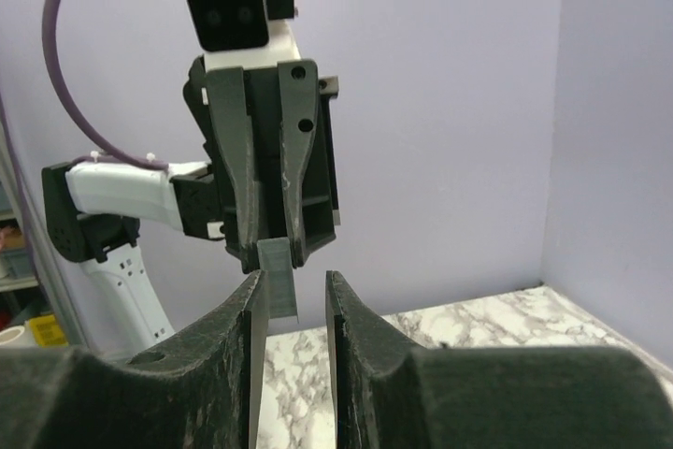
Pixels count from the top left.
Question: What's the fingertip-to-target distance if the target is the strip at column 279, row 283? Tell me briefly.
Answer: Right now, the strip at column 279, row 283 is 15 millimeters from the gripper tips.

